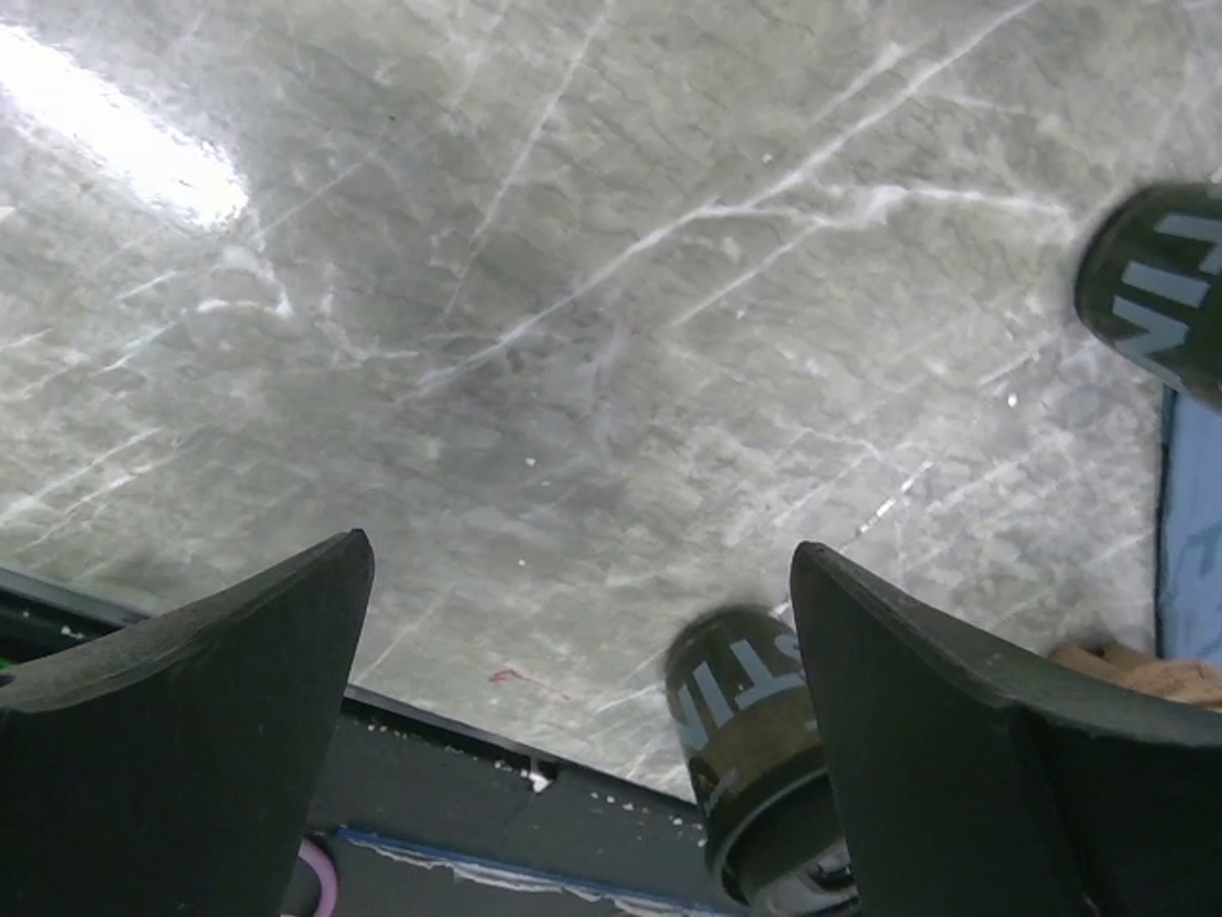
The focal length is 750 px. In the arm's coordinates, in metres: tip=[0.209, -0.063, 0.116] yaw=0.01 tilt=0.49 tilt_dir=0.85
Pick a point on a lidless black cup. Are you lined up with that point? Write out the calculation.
Lidless black cup: at (1148, 287)
Where the gripper would land: (478, 354)
Offset right in the image ~ 0.227 m
Offset up in the image ~ 0.016 m
Image right, in the arm's axes = (cos(yaw), sin(yaw)) = (cos(0.01), sin(0.01)) = (1.000, 0.010)
Image up, in the arm's axes = (-sin(yaw), cos(yaw)) = (-0.010, 1.000)
Move = offset right * image right + offset up * image up = 0.227 * (1.000, 0.010) + 0.016 * (-0.010, 1.000) = (0.227, 0.018) m
Target = tip + move = (0.209, -0.063) + (0.227, 0.018) = (0.436, -0.045) m
Distance to move = sqrt(0.227**2 + 0.018**2) = 0.228 m
Lined up (within 0.02 m)? 0.228 >= 0.02, so no
